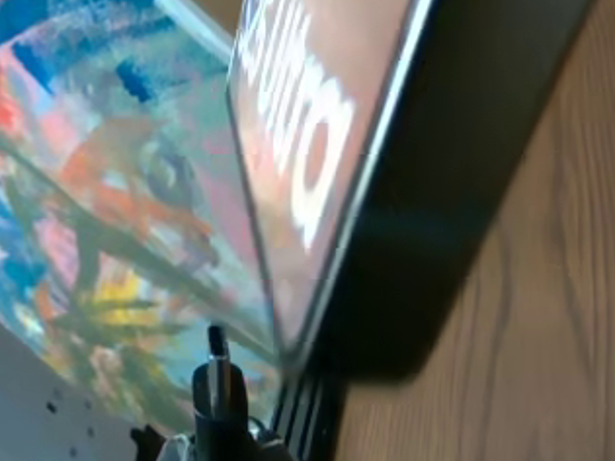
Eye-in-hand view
Prompt: How big is the depth gap between the spot at pixel (127,317) and the spot at pixel (51,102)? (in metres)
Response: That's about 0.352 meters.

Prompt: Need to know if the spot at pixel (178,340) is further from the camera than the spot at pixel (524,239). Answer yes or no.
Response: yes

Prompt: Do you think the spot at pixel (24,24) or the spot at pixel (459,336) is closer to the camera?
Response: The spot at pixel (459,336).

Prompt: What distance separates the spot at pixel (530,174) from the camera? (in metres)
Response: Roughly 0.558 meters from the viewpoint.

Prompt: Distance, the spot at pixel (524,239) to the spot at pixel (178,340)? (in metres)
Response: 0.914 meters

